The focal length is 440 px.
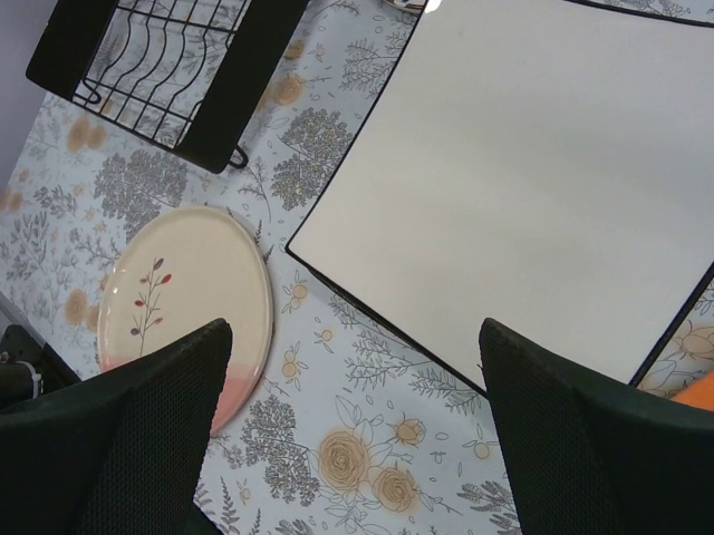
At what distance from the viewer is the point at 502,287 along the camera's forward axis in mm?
237

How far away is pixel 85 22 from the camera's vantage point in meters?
0.48

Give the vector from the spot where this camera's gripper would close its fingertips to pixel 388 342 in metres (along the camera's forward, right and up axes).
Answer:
(0.154, 0.023, -0.029)

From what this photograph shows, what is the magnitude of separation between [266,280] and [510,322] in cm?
19.5

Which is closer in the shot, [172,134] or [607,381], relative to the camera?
[607,381]

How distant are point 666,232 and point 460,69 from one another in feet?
0.49

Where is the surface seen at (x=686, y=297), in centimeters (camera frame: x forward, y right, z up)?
(19.7, 15.0, -1.1)

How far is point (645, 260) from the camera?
0.681 feet

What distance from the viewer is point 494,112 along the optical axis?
256 mm

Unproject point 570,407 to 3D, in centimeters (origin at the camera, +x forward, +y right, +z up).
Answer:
(8.4, 4.1, -2.6)

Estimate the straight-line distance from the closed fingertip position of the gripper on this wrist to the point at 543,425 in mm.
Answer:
70

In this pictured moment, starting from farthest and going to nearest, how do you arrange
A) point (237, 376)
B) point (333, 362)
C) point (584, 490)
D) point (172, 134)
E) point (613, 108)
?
point (172, 134) → point (237, 376) → point (333, 362) → point (613, 108) → point (584, 490)

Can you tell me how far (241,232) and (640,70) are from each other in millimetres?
293

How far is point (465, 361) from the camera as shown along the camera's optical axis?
23.8cm

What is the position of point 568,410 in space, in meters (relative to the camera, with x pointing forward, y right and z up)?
(0.085, 0.041, -0.027)

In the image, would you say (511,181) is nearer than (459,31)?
Yes

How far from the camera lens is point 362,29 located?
36.2 cm

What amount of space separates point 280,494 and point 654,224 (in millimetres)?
296

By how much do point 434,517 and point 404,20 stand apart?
360 millimetres

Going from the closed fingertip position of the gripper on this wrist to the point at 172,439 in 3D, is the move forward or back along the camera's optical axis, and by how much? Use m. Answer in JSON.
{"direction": "back", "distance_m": 0.047}

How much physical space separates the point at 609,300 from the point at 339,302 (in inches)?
7.02

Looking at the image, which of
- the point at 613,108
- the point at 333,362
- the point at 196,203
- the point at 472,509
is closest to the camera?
the point at 613,108

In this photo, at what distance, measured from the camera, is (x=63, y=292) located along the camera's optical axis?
49.2 cm

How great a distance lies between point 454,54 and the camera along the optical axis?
273mm

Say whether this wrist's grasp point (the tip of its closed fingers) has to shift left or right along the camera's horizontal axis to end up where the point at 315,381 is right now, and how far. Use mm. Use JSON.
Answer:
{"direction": "left", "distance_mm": 30}

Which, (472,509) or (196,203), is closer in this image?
(472,509)

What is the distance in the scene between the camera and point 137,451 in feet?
0.28
